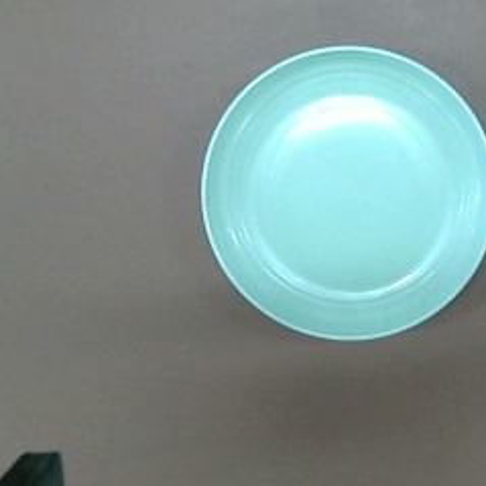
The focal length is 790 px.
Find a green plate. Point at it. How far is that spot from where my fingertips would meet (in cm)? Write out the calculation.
Where the fingertips would meet: pixel (298, 469), depth ≈ 16.4 cm
Green plate: pixel (348, 177), depth ≈ 54.3 cm
Ahead = object depth - fingertip depth = 54.3 - 16.4 = 37.9 cm
Right of the fingertips ≈ 1.1 cm
Down from the fingertips ≈ -5.8 cm
Total distance = √(ahead² + right² + down²) = √(37.9² + 1.1² + (-5.8)²) = 38.4 cm
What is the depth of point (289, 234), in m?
0.546
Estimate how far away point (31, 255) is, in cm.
56.4
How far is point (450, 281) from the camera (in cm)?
53.4
